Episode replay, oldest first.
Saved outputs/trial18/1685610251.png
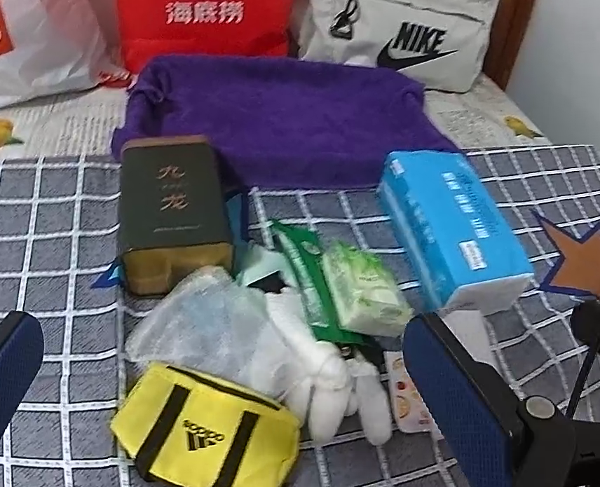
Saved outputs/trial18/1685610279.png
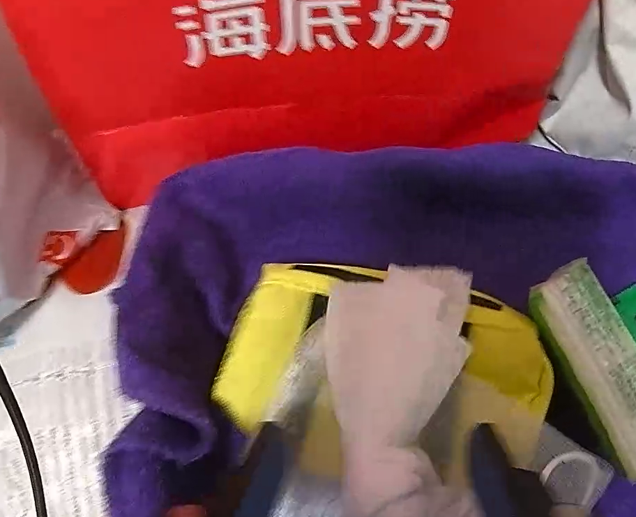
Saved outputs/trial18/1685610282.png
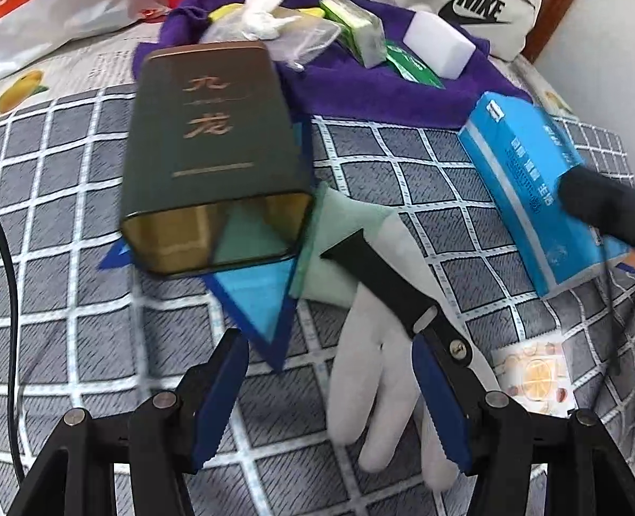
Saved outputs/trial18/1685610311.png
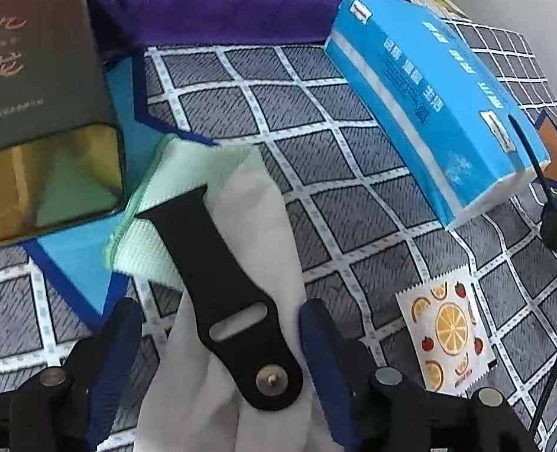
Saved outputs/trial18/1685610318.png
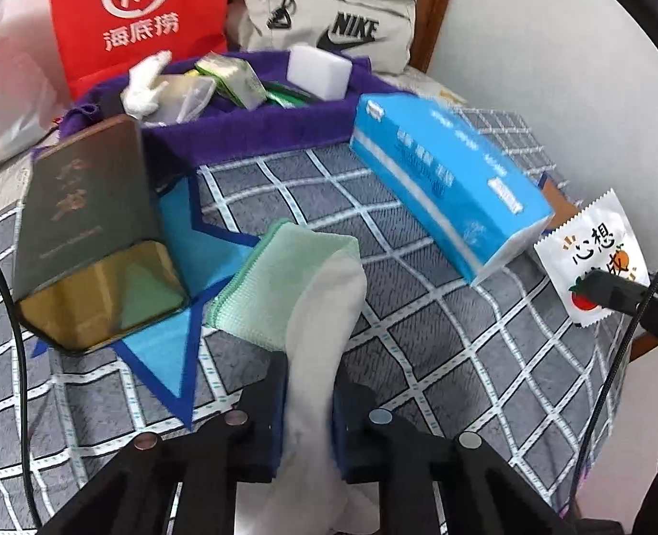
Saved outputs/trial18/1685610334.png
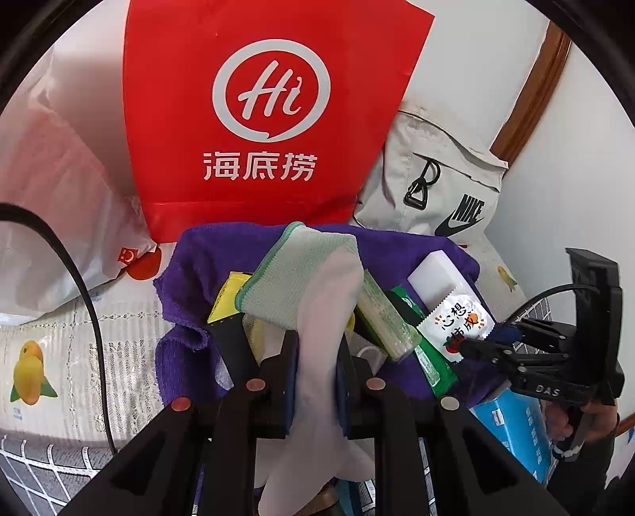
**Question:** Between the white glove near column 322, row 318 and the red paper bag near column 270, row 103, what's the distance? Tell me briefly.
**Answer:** Estimated: 15.1 cm.

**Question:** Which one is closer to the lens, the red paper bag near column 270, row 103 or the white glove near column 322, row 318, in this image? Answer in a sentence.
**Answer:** The nearer one is the white glove.

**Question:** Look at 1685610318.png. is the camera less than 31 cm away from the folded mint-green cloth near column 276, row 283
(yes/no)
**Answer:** Yes

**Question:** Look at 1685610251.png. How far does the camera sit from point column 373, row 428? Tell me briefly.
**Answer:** Roughly 26.6 cm from the viewpoint.

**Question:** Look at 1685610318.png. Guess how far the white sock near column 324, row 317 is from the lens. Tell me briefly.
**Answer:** Somewhere near 11.5 cm.

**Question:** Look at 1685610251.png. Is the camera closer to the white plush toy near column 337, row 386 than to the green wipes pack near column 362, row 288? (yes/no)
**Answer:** Yes

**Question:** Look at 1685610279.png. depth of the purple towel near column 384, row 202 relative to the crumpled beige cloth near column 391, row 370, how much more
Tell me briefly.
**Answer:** Estimated 7.1 cm.

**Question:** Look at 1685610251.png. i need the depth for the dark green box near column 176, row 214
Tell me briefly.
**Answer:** 29.2 cm or so.

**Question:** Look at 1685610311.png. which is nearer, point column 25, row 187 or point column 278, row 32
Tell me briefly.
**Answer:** Point column 25, row 187.

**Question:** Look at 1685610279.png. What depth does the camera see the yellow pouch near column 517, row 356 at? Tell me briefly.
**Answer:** Somewhere near 12.3 cm.

